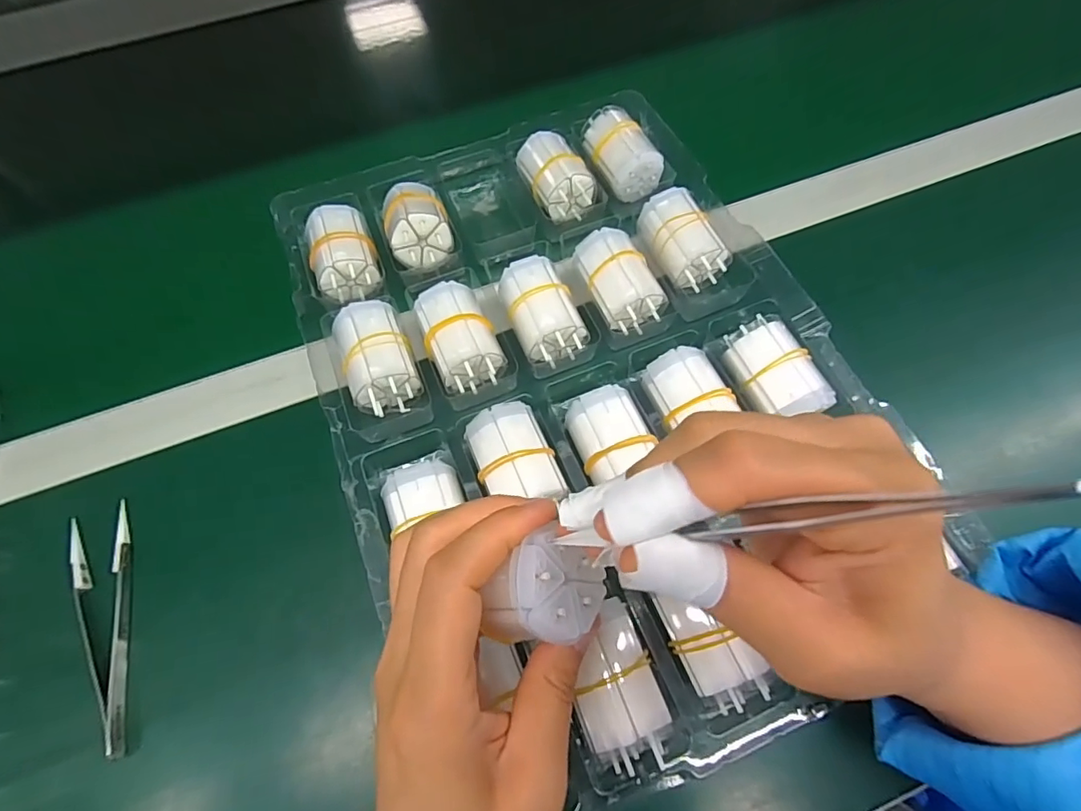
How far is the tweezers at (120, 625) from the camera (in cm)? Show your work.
Opposite edges: (118, 503), (118, 759)
Physical span across the view: about 13.1 cm
Span in pixels = 759 - 503 = 256 px
Focal length: about 520 px
Depth = focal length * physical span / span in pixels = 520 * 13.1 / 256 = 26.6 cm
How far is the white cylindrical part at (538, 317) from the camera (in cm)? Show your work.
Opposite edges: (518, 260), (562, 359)
Physical span across the view: about 6.6 cm
Span in pixels = sqrt((562 - 518)^2 + (359 - 260)^2) = 108 px
Depth = focal length * physical span / span in pixels = 520 * 6.6 / 108 = 31.8 cm
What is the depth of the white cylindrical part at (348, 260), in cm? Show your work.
Opposite edges: (330, 204), (353, 301)
Physical span across the view: about 6.6 cm
Span in pixels = sqrt((353 - 330)^2 + (301 - 204)^2) = 100 px
Depth = focal length * physical span / span in pixels = 520 * 6.6 / 100 = 34.3 cm
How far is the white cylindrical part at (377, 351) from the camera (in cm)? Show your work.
Opposite edges: (365, 300), (401, 413)
Physical span across the view: about 7.0 cm
Span in pixels = sqrt((401 - 365)^2 + (413 - 300)^2) = 119 px
Depth = focal length * physical span / span in pixels = 520 * 7.0 / 119 = 30.6 cm
